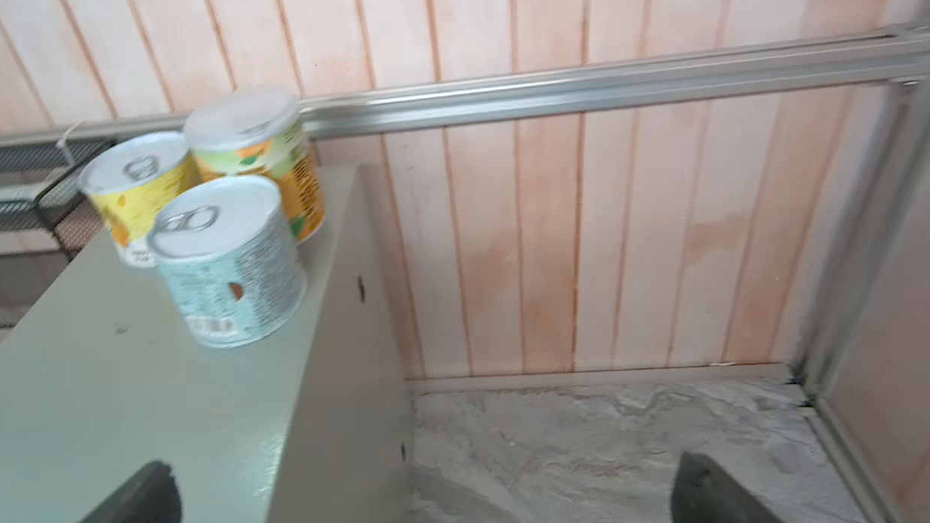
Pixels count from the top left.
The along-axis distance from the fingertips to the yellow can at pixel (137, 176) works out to 0.252 m.
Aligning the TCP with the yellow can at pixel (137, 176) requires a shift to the left.
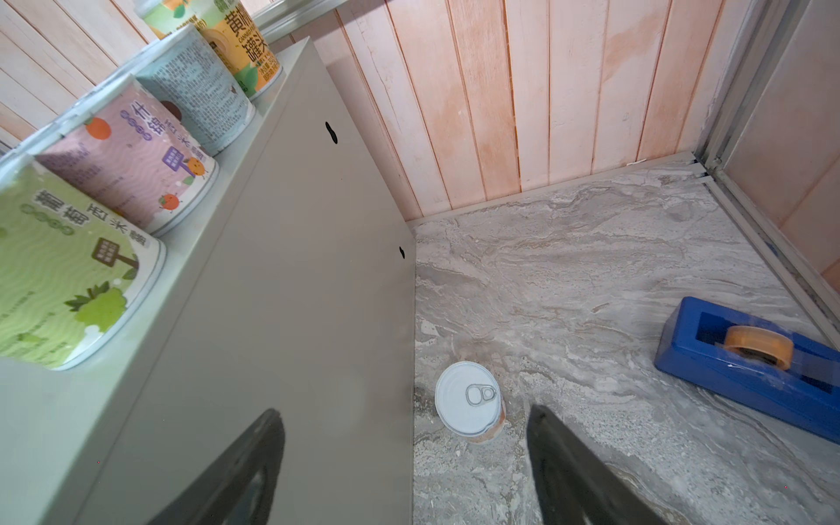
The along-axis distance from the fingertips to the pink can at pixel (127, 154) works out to 0.106 m.
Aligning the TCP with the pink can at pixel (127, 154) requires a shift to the left.
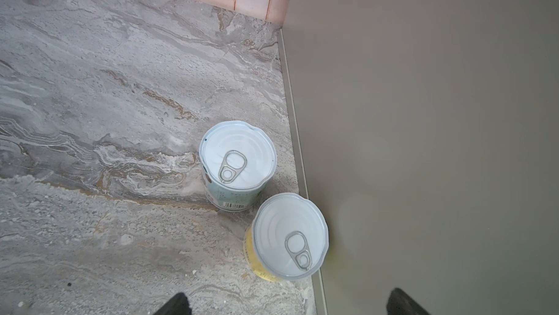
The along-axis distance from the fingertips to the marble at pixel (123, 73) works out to 0.235 m.
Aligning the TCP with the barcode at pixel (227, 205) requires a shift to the left.
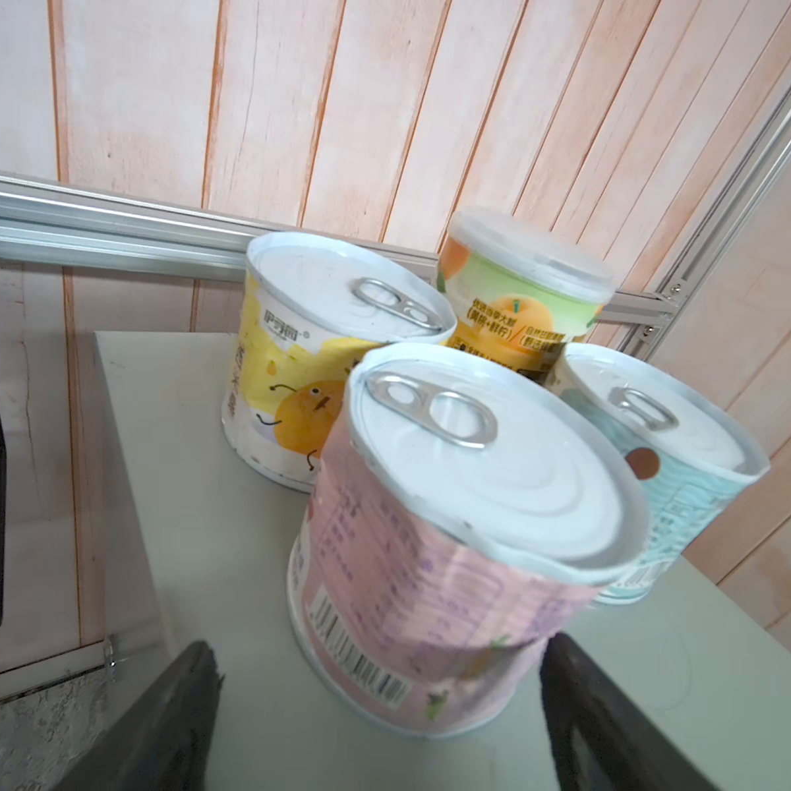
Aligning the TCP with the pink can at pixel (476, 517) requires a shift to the right.
